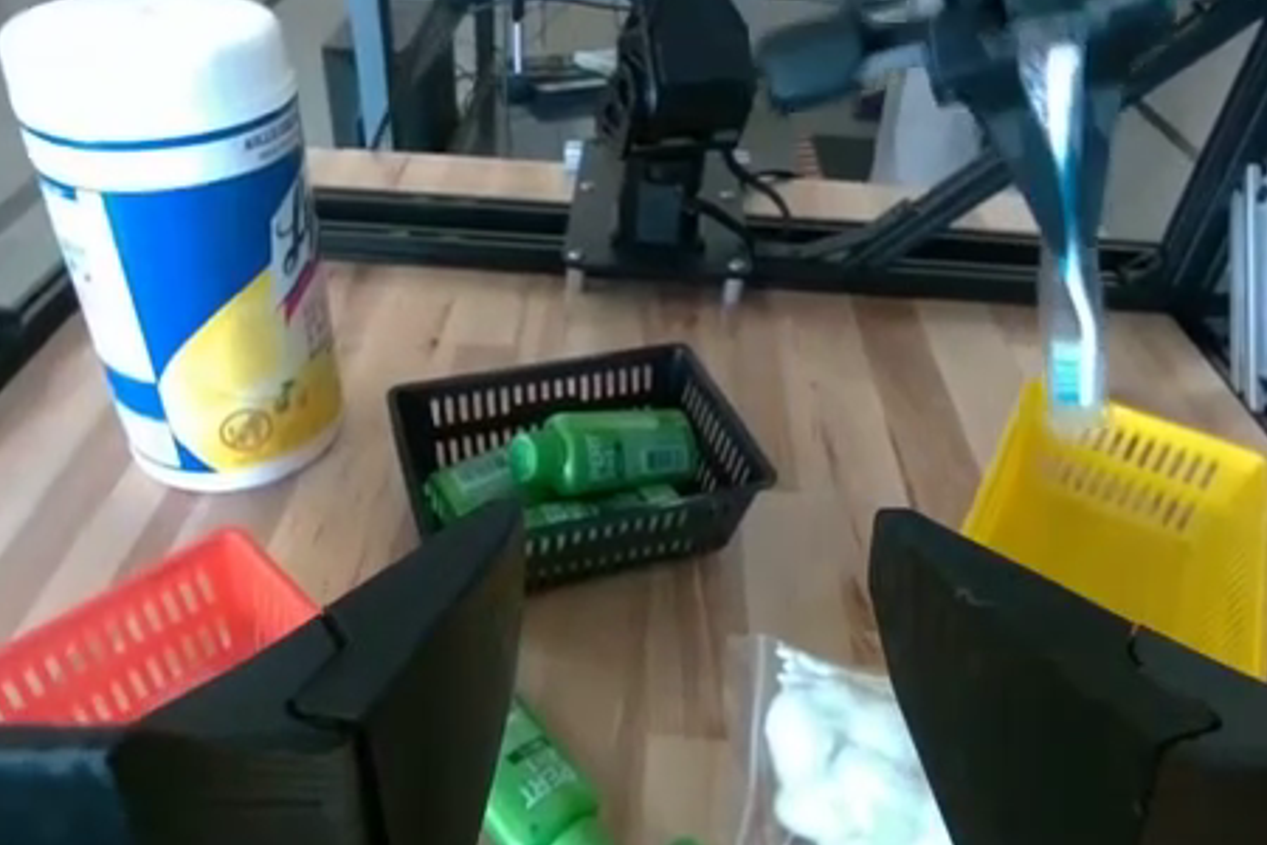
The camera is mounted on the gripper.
The black bin has a depth from the camera of 448 mm.
The green bottle at x=598, y=452 is roughly 37 mm across.
Measured from the camera, the green bottle at x=598, y=452 is 418 mm away.
